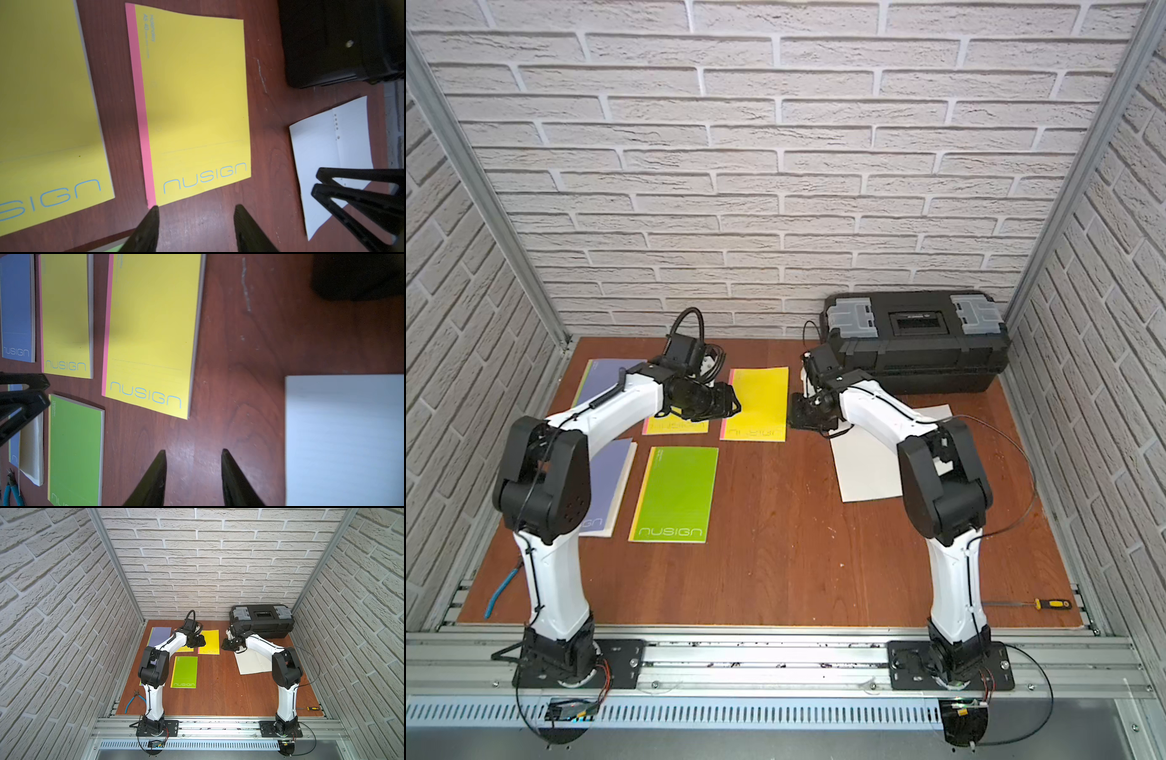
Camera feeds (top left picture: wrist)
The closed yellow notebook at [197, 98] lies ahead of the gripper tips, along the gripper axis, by 12 centimetres.
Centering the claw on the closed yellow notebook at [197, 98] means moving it 0 centimetres left and 4 centimetres up.
